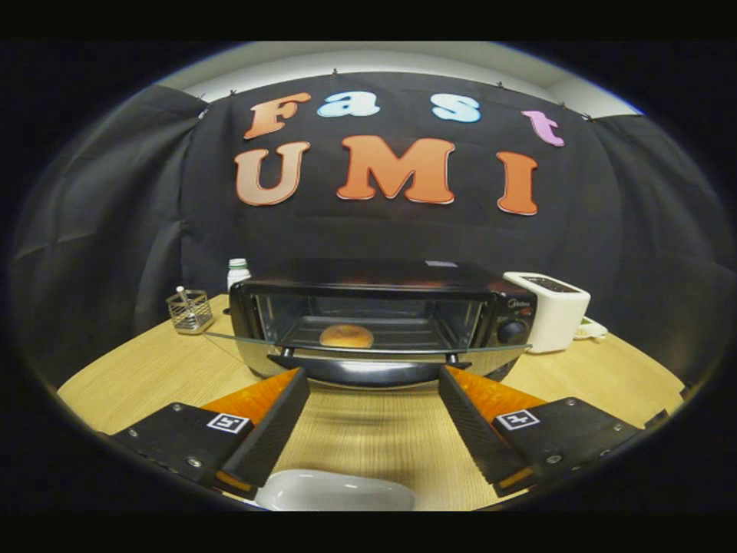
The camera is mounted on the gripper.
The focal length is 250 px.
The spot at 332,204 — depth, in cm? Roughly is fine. 73 centimetres
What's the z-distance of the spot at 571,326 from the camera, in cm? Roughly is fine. 35 centimetres
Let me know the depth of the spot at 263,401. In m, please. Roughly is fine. 0.10 metres
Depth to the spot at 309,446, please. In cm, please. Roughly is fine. 21 centimetres
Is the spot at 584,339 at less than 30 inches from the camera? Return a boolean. true
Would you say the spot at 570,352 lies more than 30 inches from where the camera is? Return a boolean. false
